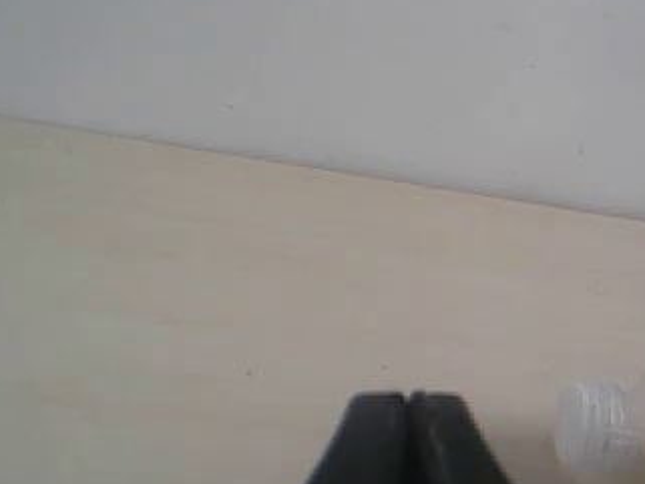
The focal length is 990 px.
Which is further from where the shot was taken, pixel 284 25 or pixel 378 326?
pixel 284 25

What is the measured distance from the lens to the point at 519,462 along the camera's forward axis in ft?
1.490

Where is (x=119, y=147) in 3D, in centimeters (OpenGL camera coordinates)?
(-13.5, 6.3, -67.3)

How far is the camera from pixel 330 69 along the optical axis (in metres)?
0.669

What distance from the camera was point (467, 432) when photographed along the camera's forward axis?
4.13 inches

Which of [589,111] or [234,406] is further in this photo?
[589,111]

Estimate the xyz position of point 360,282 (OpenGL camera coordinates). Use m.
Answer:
(0.022, -0.023, -0.571)

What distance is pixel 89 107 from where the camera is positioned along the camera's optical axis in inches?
26.96

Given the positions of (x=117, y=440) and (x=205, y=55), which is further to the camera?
(x=205, y=55)

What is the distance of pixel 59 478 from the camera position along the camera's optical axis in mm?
405

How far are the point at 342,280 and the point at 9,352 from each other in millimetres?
186

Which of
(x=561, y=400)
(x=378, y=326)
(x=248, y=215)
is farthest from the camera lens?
(x=248, y=215)

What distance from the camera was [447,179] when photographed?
71.4 centimetres

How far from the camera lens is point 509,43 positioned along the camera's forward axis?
65.8 centimetres

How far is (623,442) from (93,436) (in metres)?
0.236

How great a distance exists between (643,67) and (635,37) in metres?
0.024

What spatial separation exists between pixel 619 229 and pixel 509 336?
0.192 m

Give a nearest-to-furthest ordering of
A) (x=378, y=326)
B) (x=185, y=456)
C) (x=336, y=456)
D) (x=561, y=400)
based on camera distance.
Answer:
1. (x=336, y=456)
2. (x=185, y=456)
3. (x=561, y=400)
4. (x=378, y=326)

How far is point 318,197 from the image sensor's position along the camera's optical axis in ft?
2.158

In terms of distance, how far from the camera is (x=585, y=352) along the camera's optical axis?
546 mm

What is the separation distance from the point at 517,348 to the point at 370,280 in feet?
0.311

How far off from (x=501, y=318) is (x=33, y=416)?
0.848ft

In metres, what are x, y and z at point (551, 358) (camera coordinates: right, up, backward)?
(0.125, -0.064, -0.535)
